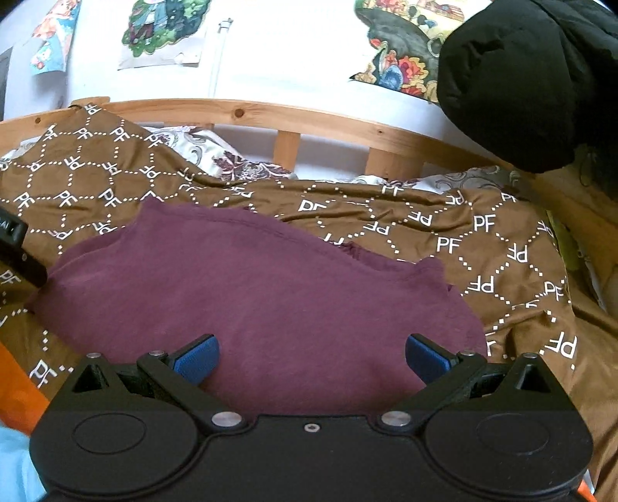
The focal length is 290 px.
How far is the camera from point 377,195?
419 mm

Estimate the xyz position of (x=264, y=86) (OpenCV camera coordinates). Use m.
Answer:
(-0.108, -0.402, 0.550)

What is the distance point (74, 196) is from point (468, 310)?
1.714ft

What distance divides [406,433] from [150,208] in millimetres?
367

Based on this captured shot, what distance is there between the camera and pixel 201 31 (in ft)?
1.549

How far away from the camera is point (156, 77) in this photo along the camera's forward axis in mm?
522

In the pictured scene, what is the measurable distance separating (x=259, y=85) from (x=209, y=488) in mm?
686

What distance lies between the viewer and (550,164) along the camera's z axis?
0.296 m

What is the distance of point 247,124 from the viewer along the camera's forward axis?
0.533 m

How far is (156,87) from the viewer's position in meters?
0.534

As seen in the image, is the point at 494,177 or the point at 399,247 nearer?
the point at 399,247

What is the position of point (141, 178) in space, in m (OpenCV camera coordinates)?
(-0.288, -0.148, 0.407)

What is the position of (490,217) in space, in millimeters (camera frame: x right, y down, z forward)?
(253, -70, 353)

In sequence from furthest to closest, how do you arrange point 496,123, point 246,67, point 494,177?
point 246,67
point 494,177
point 496,123

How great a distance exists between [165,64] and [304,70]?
1.142 feet

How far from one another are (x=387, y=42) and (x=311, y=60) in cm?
17.7

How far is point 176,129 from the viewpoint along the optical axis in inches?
20.36

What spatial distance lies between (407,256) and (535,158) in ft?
0.824

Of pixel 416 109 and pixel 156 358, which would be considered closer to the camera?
pixel 156 358

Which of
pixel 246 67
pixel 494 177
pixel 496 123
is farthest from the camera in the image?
pixel 246 67

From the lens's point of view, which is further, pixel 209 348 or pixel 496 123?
pixel 496 123

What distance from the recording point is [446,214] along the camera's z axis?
0.383 meters

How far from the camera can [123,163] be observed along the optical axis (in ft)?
1.300
